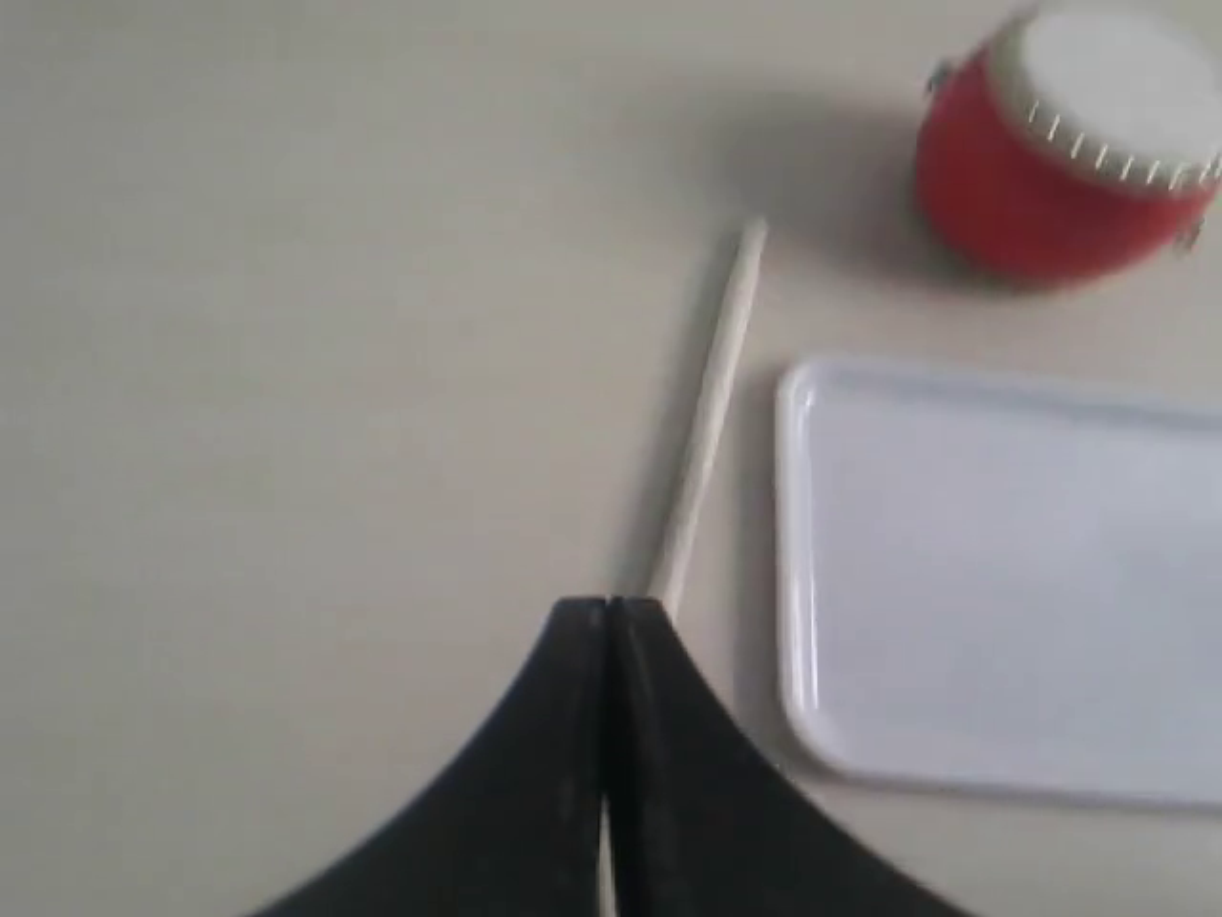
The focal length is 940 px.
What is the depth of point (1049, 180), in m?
0.412
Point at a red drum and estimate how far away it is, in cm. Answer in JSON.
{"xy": [1072, 144], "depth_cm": 40.0}
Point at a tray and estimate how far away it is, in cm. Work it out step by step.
Position in the image: (999, 545)
Edges: (999, 377), (999, 788)
Span in pixels = 788 - 377 = 411 px
True span: about 18.6 cm
Distance from the camera = focal length * true span / span in pixels = 940 * 18.6 / 411 = 42.5 cm
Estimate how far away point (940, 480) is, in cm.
42.9
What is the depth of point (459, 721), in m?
0.354
